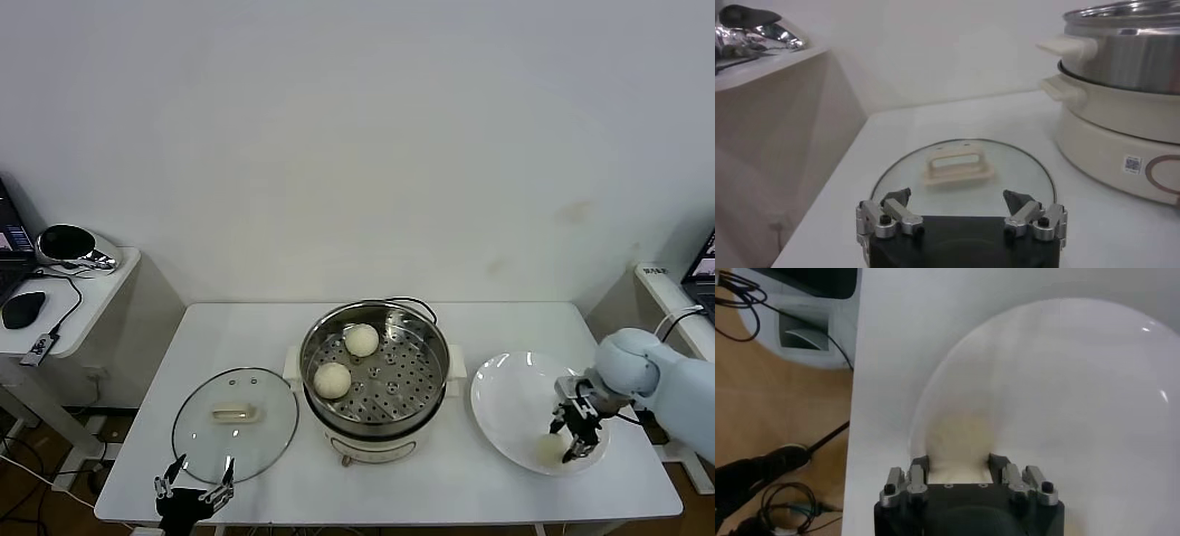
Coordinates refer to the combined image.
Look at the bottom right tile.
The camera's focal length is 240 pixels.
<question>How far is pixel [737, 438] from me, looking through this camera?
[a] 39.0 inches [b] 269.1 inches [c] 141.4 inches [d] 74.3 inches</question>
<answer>a</answer>
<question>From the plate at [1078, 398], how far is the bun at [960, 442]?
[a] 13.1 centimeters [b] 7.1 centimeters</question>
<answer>a</answer>
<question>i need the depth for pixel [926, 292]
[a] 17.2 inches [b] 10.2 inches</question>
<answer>b</answer>
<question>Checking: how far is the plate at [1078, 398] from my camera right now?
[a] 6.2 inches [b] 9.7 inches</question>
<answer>b</answer>
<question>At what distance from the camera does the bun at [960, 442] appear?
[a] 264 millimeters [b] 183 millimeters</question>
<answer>a</answer>
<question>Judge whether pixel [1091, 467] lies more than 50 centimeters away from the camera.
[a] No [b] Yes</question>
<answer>a</answer>
